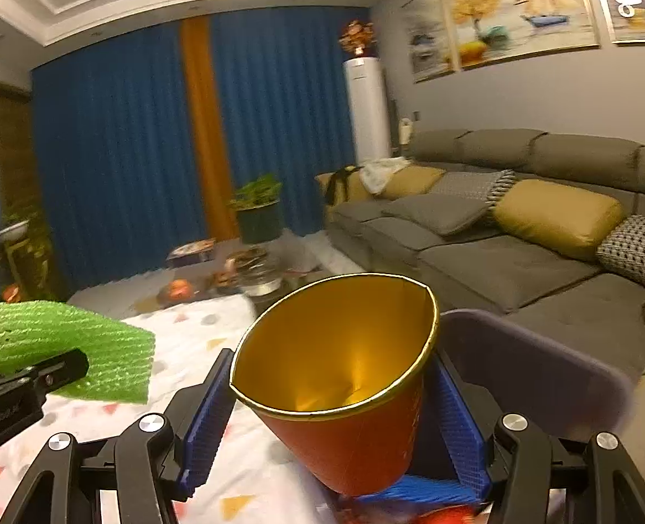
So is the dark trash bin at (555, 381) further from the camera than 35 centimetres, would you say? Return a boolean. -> False
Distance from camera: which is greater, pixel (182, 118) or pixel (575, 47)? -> pixel (182, 118)
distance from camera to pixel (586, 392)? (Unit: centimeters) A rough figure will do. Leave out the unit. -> 20
